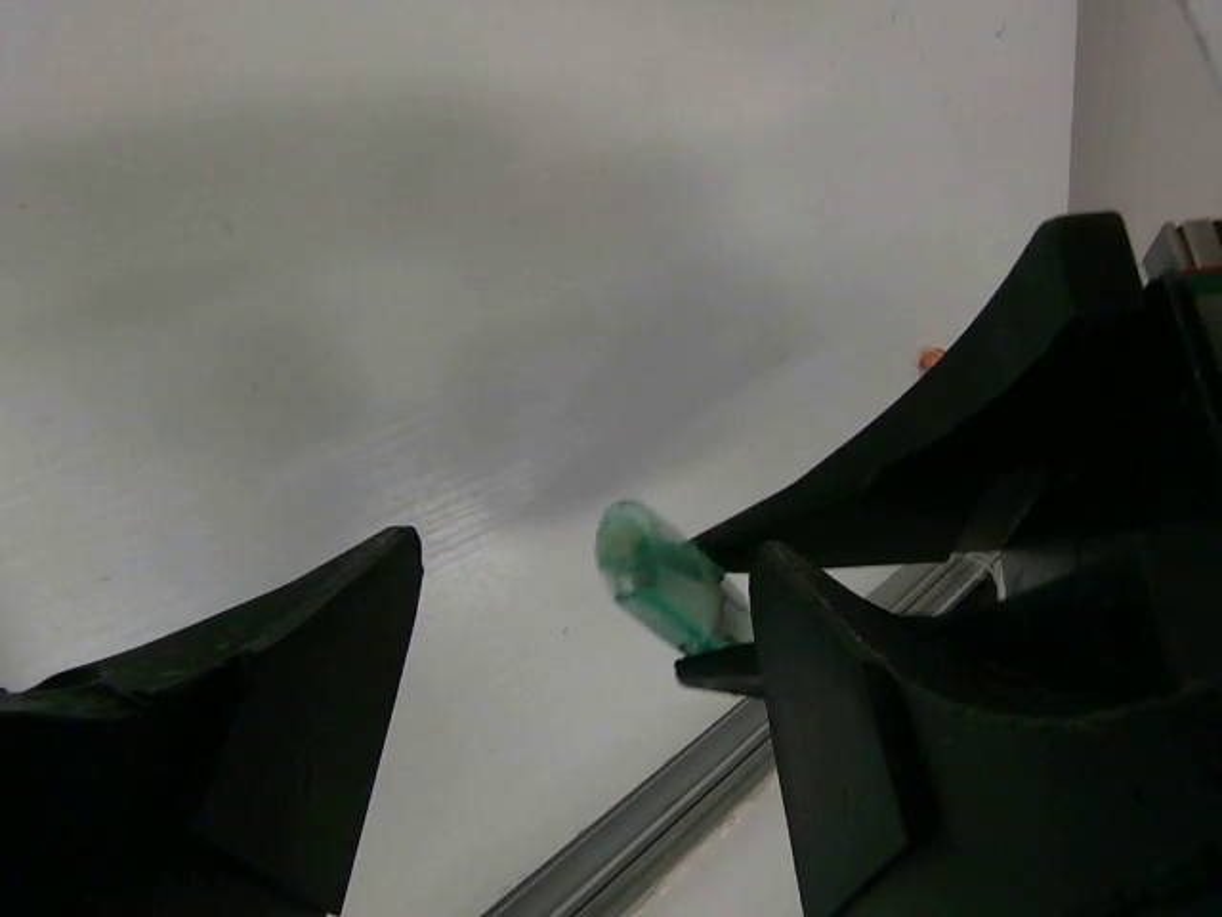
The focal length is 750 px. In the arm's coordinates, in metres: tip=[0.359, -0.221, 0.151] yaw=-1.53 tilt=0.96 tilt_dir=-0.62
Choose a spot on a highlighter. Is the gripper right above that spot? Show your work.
Highlighter: at (659, 575)
Going straight down, the gripper lands at: (327, 458)
Offset right in the picture ~ 0.015 m
Offset up in the picture ~ -0.008 m
Picture right, in the arm's axes = (cos(yaw), sin(yaw)) = (cos(-1.53), sin(-1.53)) = (0.041, -0.999)
Picture up, in the arm's axes = (-sin(yaw), cos(yaw)) = (0.999, 0.041)
Move = offset right * picture right + offset up * picture up = 0.015 * (0.041, -0.999) + (-0.008) * (0.999, 0.041) = (-0.007, -0.015) m
Goal = tip + move = (0.359, -0.221) + (-0.007, -0.015) = (0.352, -0.236) m
Distance to move = sqrt((-0.007)**2 + (-0.015)**2) = 0.017 m
Lined up (within 0.02 m)? 0.017 < 0.02, so yes
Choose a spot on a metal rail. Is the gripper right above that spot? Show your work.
Metal rail: at (650, 824)
Going straight down, the gripper lands at: (327, 458)
Offset right in the picture ~ 0.161 m
Offset up in the picture ~ -0.217 m
Picture right, in the arm's axes = (cos(yaw), sin(yaw)) = (cos(-1.53), sin(-1.53)) = (0.041, -0.999)
Picture up, in the arm's axes = (-sin(yaw), cos(yaw)) = (0.999, 0.041)
Move = offset right * picture right + offset up * picture up = 0.161 * (0.041, -0.999) + (-0.217) * (0.999, 0.041) = (-0.210, -0.170) m
Goal = tip + move = (0.359, -0.221) + (-0.210, -0.170) = (0.149, -0.391) m
Distance to move = sqrt((-0.210)**2 + (-0.170)**2) = 0.270 m
Lined up (within 0.02 m)? 0.270 >= 0.02, so no
